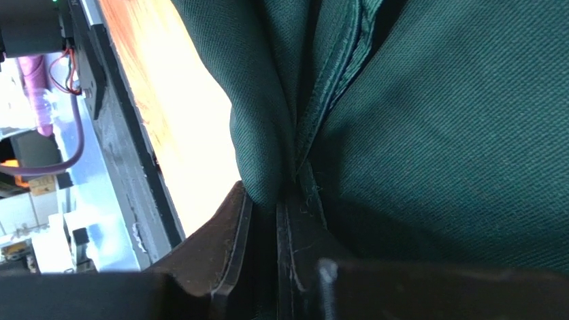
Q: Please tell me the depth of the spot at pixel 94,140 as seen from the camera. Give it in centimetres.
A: 47.7 centimetres from the camera.
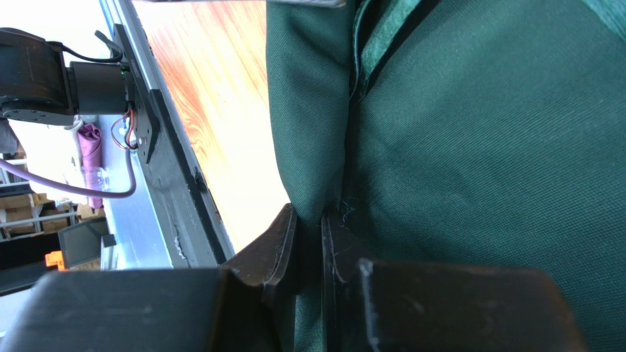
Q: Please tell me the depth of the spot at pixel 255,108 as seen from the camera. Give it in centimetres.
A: 20.0 centimetres from the camera.
